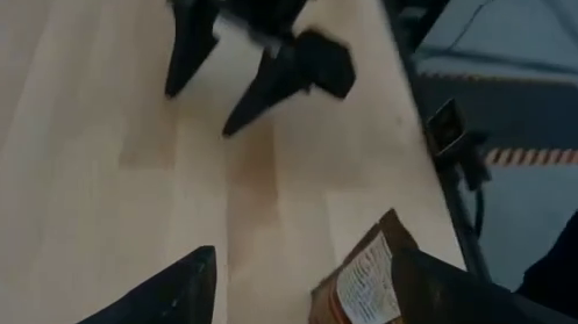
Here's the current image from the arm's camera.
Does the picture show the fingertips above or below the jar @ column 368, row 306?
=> above
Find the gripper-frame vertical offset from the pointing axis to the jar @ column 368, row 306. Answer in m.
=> down 0.070 m
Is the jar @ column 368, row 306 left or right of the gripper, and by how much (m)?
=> right 0.042 m
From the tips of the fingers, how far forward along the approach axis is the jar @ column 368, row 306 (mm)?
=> 77 mm
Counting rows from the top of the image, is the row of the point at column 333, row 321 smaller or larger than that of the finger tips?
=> larger
